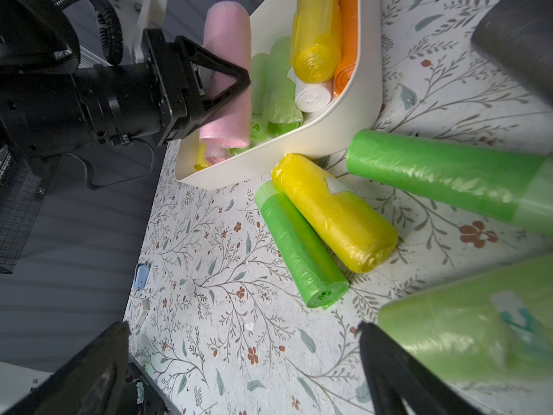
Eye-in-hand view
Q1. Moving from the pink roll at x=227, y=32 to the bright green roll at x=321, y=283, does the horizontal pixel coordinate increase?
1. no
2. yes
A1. 2

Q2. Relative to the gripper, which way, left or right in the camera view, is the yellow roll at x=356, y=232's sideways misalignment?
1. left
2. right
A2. 2

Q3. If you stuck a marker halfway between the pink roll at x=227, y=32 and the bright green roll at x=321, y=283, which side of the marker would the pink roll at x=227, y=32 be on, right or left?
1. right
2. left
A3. 2

